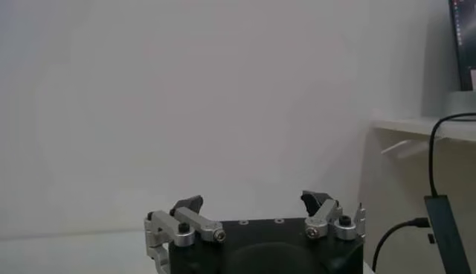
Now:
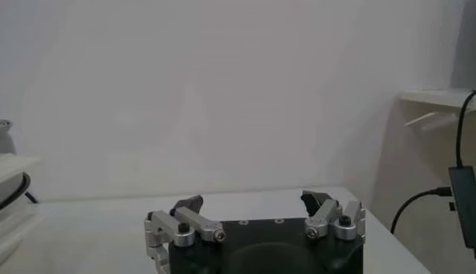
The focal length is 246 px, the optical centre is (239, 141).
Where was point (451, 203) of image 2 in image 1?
[429, 235]
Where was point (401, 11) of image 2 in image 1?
[369, 44]
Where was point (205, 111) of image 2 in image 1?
[177, 137]
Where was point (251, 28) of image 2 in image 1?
[224, 55]
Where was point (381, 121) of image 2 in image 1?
[356, 149]
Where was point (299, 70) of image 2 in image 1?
[273, 97]
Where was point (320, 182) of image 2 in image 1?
[298, 212]
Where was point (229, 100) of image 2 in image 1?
[202, 126]
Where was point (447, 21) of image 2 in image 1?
[411, 55]
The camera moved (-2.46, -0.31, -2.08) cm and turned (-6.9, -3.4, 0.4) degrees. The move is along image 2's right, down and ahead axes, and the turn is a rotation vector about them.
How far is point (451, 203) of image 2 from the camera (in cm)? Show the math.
Same point in image 1: (429, 235)
Lens distortion: small
Corrected for the turn = (429, 235) rotated by (6.9, 3.4, -0.4) degrees = (446, 205)
Shift in x = 446 - 451 = -5 px, too small to triangulate
Estimated depth ≈ 34.3 cm
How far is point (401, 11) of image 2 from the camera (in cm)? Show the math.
Same point in image 1: (369, 44)
Lens distortion: small
Corrected for the turn = (369, 44) rotated by (6.9, 3.4, -0.4) degrees = (396, 3)
Shift in y = 3 - 11 = -8 px, too small to triangulate
Estimated depth ≈ 44.6 cm
